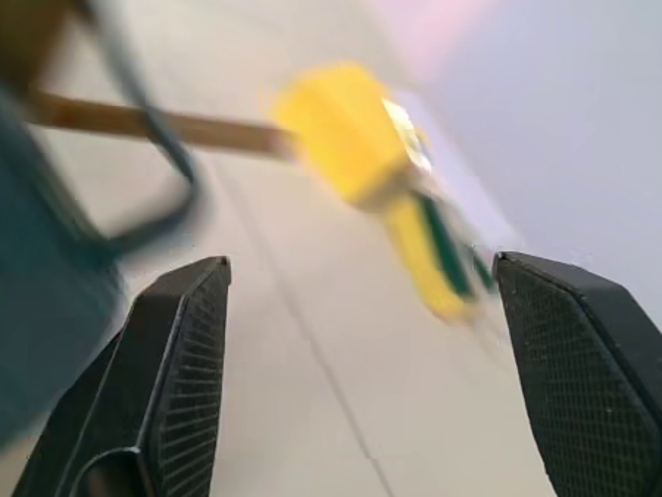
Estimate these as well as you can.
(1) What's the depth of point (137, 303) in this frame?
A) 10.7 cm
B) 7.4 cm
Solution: B
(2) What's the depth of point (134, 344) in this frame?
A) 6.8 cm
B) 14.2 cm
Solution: A
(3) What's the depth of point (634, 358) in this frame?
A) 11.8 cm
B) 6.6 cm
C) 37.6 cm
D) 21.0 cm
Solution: B
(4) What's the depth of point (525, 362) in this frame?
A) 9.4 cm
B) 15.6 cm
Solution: A
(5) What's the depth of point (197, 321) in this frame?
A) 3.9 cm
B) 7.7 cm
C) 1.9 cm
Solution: B
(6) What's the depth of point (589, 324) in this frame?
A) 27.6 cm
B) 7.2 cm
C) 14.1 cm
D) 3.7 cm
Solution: B
